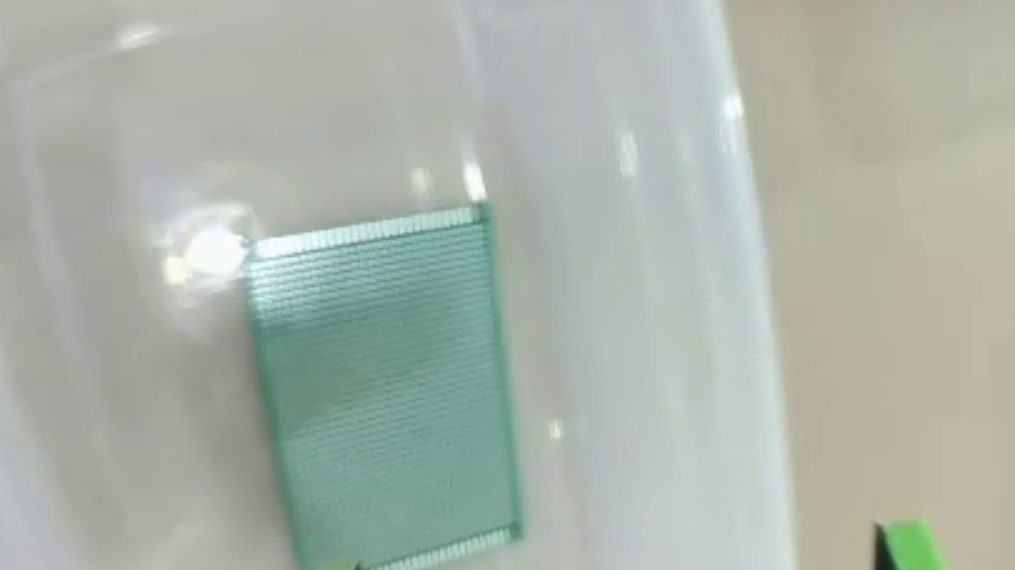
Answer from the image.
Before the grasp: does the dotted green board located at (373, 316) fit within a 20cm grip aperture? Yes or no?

Yes.

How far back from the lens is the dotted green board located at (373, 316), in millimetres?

Approx. 286mm.

